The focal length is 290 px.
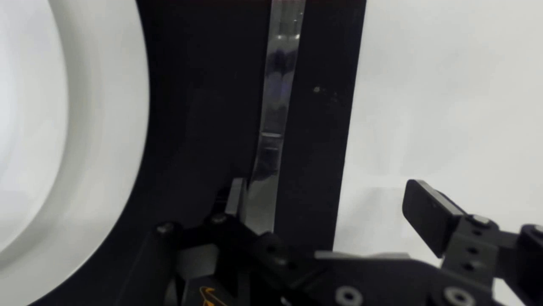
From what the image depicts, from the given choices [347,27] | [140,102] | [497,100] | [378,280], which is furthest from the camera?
[497,100]

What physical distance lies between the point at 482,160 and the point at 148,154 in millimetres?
189

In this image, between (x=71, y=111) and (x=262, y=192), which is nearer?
(x=71, y=111)

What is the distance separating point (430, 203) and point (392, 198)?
40mm

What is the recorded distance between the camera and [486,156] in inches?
6.72

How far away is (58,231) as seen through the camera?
129mm

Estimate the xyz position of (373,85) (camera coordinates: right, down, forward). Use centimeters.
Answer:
(5.5, -3.5, 15.0)

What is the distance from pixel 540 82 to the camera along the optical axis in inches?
6.30

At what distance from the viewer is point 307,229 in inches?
6.77

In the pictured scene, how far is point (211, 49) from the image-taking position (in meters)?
0.137

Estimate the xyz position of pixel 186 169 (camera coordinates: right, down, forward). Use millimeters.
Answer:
(-43, 9, 153)

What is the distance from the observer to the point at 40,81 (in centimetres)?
12.0

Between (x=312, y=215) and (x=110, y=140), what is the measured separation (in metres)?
0.112

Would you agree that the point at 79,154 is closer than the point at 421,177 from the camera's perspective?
Yes

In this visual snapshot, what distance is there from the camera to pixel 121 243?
6.34 inches

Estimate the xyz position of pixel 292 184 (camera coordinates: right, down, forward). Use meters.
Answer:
(0.014, 0.018, 0.162)

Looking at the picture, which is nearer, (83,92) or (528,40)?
(83,92)

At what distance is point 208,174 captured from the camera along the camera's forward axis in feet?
0.508

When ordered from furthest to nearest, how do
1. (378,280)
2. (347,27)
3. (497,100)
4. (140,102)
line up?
(497,100) → (347,27) → (140,102) → (378,280)

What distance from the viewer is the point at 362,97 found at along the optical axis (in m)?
0.152

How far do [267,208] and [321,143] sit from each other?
1.88 inches

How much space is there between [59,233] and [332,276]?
4.79 inches

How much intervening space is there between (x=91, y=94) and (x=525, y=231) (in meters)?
0.172
